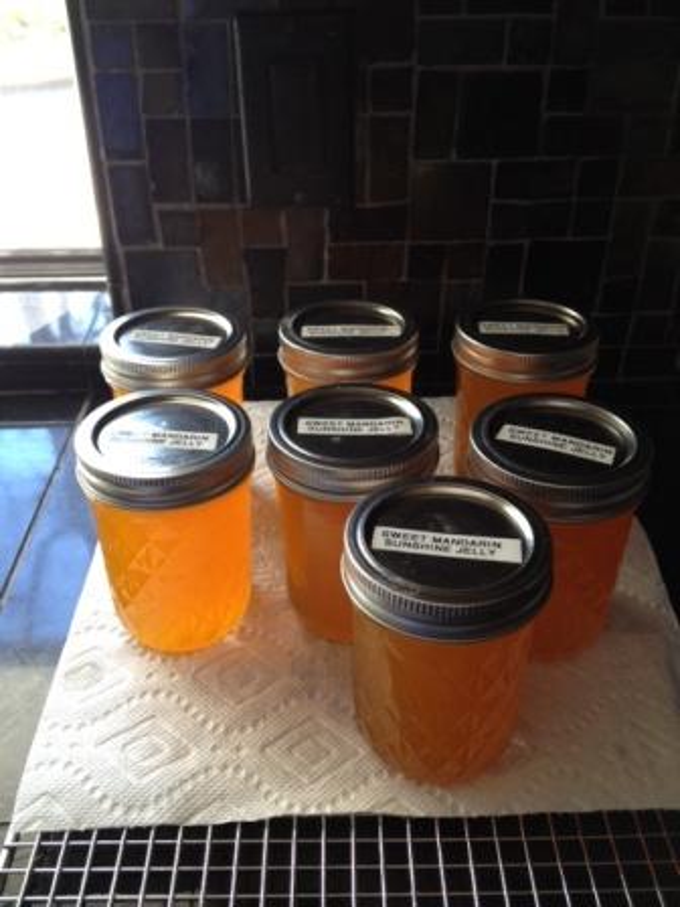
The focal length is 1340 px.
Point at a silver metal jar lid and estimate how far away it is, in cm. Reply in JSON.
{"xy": [448, 559], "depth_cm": 46.5}
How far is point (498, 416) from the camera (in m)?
0.55
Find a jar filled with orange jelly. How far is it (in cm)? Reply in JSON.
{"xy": [444, 620], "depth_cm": 44.5}
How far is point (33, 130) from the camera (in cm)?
75.0
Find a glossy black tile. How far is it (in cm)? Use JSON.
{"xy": [209, 69], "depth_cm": 61.8}
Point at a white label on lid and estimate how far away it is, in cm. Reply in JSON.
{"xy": [448, 545], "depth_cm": 46.9}
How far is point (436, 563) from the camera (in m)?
0.46
